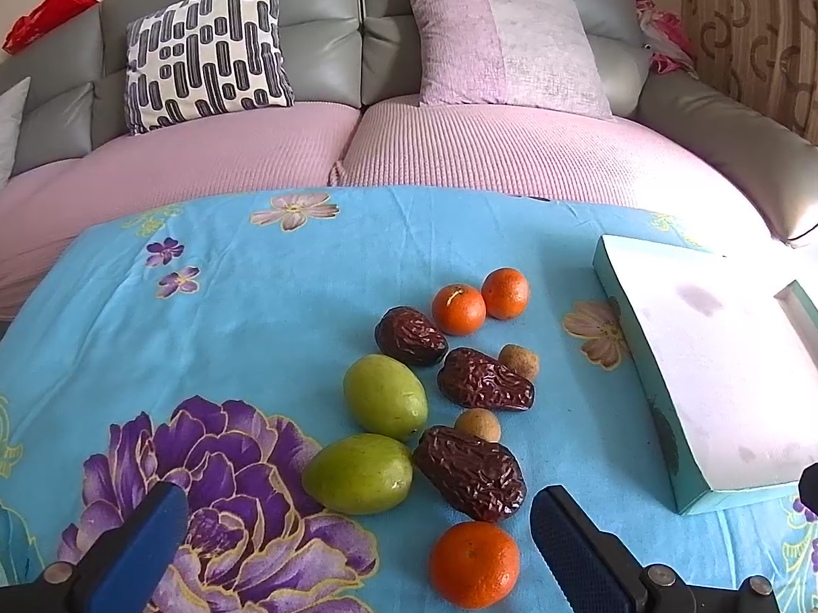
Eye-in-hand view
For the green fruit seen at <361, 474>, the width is 5.1 centimetres.
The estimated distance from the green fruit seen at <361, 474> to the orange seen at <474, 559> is 6.2 centimetres.
